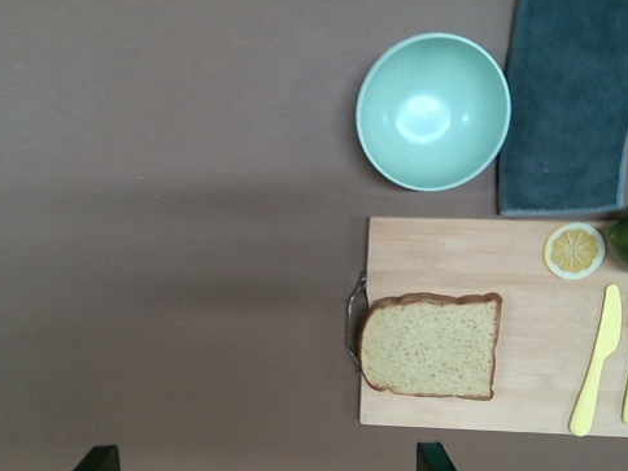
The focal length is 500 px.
Input: If the gripper must move toward the lemon slice seen at 575,247, should it shift left or right in this view?
Output: right
Input: If the robot turns its camera a little to the left, does the lemon slice seen at 575,247 move toward the middle of the view?
Output: no
Input: Trimming one side off the image so that the cutting board seen at 443,256 is cut out, which side goes, the left or right?
Output: right
